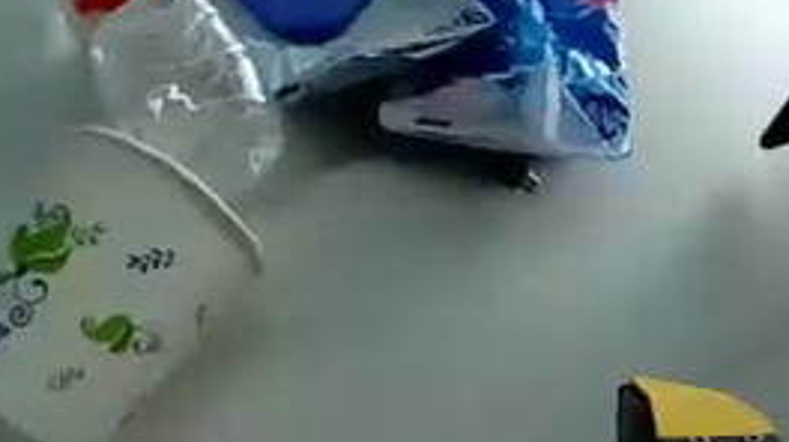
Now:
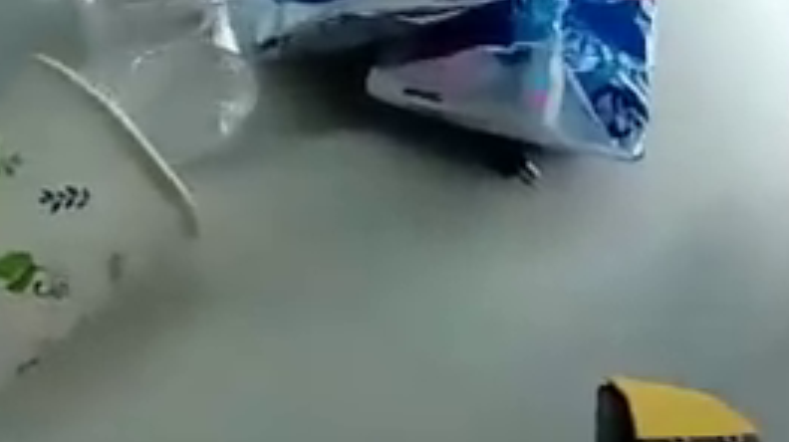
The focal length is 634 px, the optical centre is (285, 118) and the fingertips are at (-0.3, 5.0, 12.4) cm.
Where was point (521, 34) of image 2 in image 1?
[515, 59]
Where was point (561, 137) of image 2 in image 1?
[559, 146]
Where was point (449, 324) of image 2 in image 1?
[480, 338]
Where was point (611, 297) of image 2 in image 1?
[616, 294]
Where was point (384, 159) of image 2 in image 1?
[398, 185]
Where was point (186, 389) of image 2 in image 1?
[265, 419]
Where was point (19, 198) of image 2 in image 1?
[108, 265]
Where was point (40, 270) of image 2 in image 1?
[138, 329]
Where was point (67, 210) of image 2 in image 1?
[155, 271]
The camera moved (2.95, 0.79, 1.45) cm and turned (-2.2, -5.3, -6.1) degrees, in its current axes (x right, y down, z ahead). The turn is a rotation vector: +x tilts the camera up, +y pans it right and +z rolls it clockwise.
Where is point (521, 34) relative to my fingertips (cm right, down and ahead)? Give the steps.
Match in image 1: (515, 59)
Lens distortion: small
With the camera's turn undone = (515, 59) rotated by (2.2, 5.3, 6.1) degrees = (591, 61)
Parallax in x = 591 - 521 = 70 px
Pixels from centre = 591 - 285 = 306 px
Depth = (focal length × move right - pixels from centre × move ahead) / parallax = (634 × 2.95 - 306 × 1.45) / 70 = (1870.3 - 443.7) / 70 = 1426.6 / 70 = 20.4 cm
Right of the camera ≈ 8.0 cm
Down from the camera ≈ -2.9 cm
From the fingertips = (right, down, depth) - fingertips = (8.0, -2.9, 20.4) - (-0.3, 5.0, 12.4) = (8.3, -7.9, 8.0) cm
Is that point where the fingertips would close? no
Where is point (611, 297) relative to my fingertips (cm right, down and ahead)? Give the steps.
Match in image 1: (616, 294)
Lens distortion: too large to triangulate
Depth by eye ≈ 19.7 cm
Right of the camera ≈ 11.5 cm
Down from the camera ≈ 6.3 cm
From the fingertips = (right, down, depth) - fingertips = (11.5, 6.3, 19.7) - (-0.3, 5.0, 12.4) = (11.8, 1.3, 7.3) cm
Is that point where the fingertips would close? no
